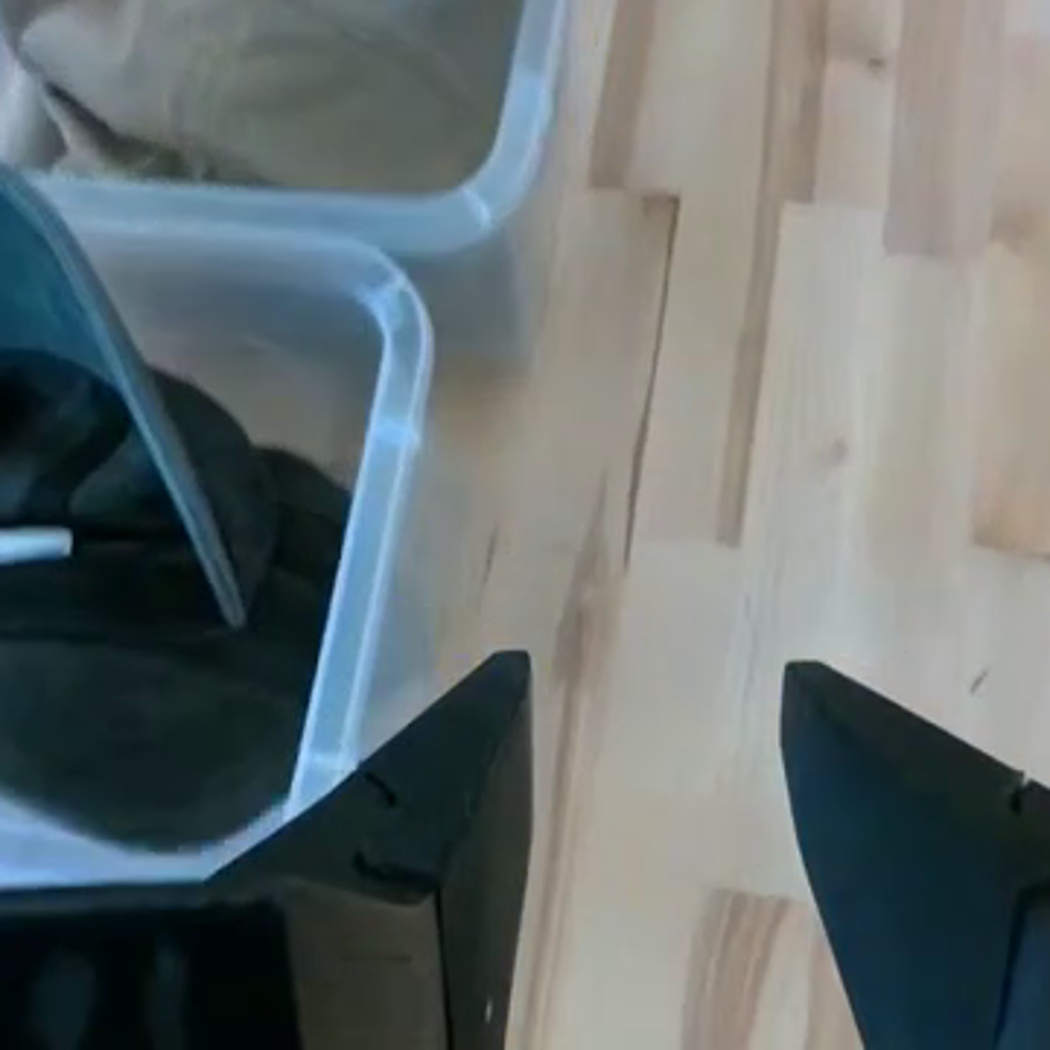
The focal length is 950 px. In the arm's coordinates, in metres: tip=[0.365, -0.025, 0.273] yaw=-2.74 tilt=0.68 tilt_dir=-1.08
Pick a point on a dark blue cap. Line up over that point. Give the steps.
Dark blue cap: at (24, 555)
Going straight down, the gripper lands at: (663, 807)
Error right in the picture ≈ -0.213 m
Error up in the picture ≈ 0.077 m
Picture right, in the arm's axes = (cos(yaw), sin(yaw)) = (cos(-2.74), sin(-2.74)) = (-0.920, -0.391)
Picture up, in the arm's axes = (-sin(yaw), cos(yaw)) = (0.391, -0.920)
Move = error right * picture right + error up * picture up = -0.213 * (-0.920, -0.391) + 0.077 * (0.391, -0.920) = (0.226, 0.012) m
Goal = tip + move = (0.365, -0.025) + (0.226, 0.012) = (0.591, -0.013) m
Distance to move = sqrt(0.226^2 + 0.012^2) = 0.226 m
Already lined up (within 0.02 m)? 0.226 >= 0.02, so no
